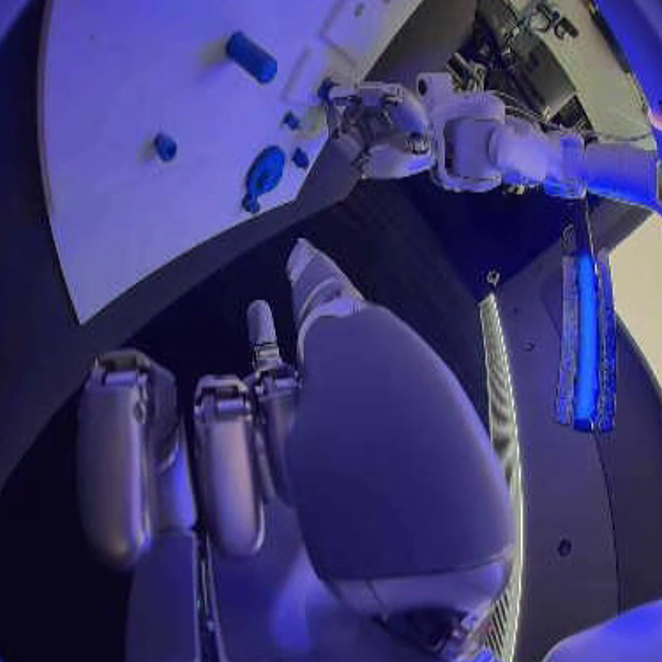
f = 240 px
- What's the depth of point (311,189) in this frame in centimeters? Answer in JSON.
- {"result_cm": 50.0}
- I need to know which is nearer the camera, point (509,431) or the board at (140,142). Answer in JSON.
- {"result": "board at (140,142)"}
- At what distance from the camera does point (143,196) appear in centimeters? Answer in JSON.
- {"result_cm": 14.3}
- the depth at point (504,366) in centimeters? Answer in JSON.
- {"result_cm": 195.2}
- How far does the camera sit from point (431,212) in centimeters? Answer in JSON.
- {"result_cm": 255.7}
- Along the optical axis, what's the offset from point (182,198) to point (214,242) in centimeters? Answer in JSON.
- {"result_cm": 12.5}
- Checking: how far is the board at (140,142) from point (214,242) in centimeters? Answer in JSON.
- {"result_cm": 21.2}
